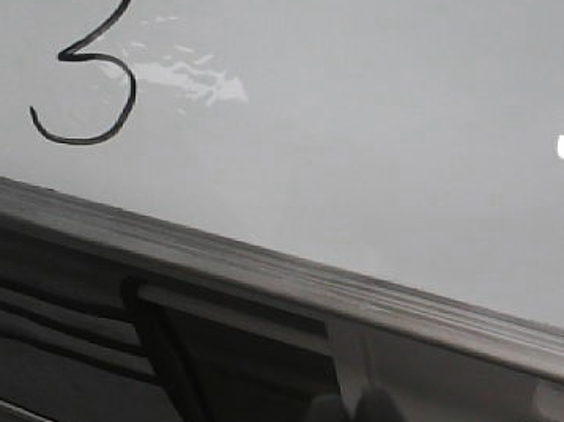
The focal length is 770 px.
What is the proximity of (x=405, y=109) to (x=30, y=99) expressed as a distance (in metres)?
0.185

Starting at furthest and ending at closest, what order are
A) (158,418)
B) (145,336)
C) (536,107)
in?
(158,418) → (145,336) → (536,107)

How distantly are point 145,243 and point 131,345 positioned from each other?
203mm

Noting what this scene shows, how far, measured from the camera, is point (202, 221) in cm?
34.8

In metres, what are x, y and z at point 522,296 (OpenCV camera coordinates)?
(0.092, 0.033, 0.287)

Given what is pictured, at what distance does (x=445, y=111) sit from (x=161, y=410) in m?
0.402

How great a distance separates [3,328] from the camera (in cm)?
62.3

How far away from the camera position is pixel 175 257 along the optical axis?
351 millimetres

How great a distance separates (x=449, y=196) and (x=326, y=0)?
0.090 m

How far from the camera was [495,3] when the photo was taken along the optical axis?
277 millimetres

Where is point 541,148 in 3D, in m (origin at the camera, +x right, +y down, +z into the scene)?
(0.095, -0.023, 0.276)

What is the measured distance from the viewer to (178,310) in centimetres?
50.2

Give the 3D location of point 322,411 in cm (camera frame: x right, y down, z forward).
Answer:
(0.6, 2.8, 10.6)

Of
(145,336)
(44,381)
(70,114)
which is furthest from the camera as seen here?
(44,381)

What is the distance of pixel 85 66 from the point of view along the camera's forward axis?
1.193ft

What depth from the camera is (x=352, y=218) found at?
1.033 ft

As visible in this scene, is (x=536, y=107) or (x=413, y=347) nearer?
(x=536, y=107)

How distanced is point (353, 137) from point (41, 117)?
0.158 m

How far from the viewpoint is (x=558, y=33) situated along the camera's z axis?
0.880 feet

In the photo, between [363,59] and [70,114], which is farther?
[70,114]

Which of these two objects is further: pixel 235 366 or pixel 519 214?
pixel 235 366

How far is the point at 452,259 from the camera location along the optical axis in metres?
0.298

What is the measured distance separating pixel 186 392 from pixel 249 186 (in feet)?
0.959
